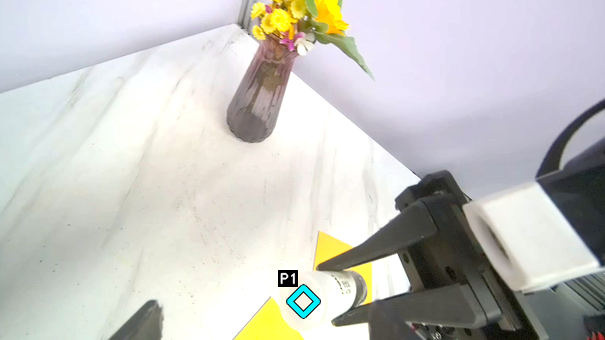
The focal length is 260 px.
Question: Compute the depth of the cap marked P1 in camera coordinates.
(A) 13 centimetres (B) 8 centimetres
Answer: (A) 13 centimetres

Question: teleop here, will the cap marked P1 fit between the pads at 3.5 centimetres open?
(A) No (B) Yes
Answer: (B) Yes

